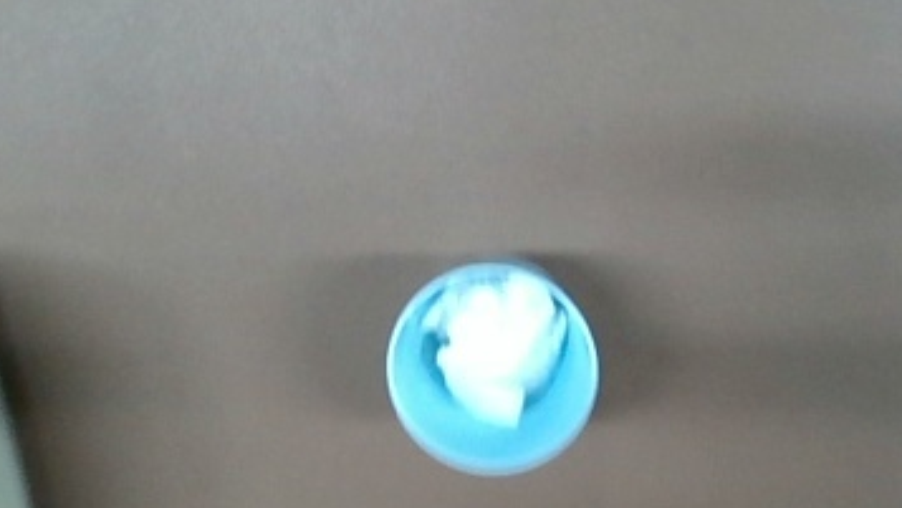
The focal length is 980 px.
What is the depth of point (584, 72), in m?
0.408
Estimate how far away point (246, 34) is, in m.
0.413
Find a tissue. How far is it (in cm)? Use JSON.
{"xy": [499, 327], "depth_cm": 39.6}
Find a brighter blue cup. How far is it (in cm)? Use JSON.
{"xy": [471, 443], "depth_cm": 38.8}
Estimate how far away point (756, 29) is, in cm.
39.8
